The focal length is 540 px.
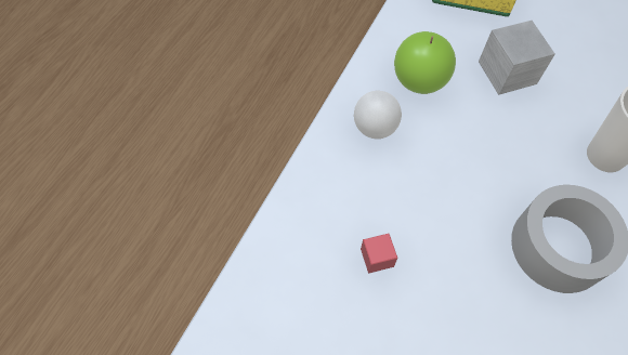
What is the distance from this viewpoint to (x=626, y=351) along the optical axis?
534 millimetres

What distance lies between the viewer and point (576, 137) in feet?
2.178

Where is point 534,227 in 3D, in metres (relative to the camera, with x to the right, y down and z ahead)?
(0.231, 0.053, 0.549)

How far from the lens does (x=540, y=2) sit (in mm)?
778

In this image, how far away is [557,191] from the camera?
1.873ft

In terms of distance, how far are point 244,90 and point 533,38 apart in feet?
3.749

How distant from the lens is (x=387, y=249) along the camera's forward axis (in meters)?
0.555

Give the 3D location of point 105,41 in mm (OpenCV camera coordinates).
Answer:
(-660, -430, 1777)

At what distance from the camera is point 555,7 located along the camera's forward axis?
775mm

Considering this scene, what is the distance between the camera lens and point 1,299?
1.362 m

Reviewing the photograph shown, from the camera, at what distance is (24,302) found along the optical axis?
135.8cm
